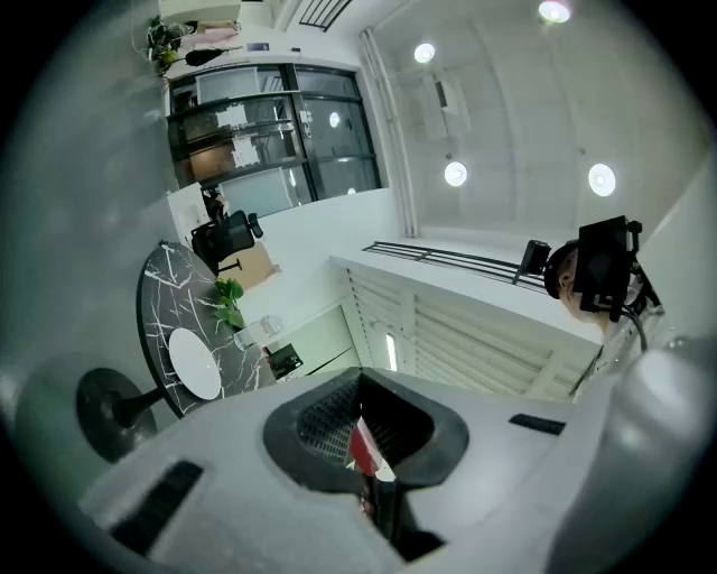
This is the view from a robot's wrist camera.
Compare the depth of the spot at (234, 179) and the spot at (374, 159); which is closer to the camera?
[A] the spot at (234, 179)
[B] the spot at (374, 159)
A
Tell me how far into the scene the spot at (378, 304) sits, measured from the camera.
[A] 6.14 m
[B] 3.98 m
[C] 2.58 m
C
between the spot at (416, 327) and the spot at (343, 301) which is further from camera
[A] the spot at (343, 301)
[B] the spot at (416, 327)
A
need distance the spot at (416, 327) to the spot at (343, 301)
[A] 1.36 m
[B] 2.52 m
A
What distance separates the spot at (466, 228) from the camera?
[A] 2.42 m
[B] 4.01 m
A
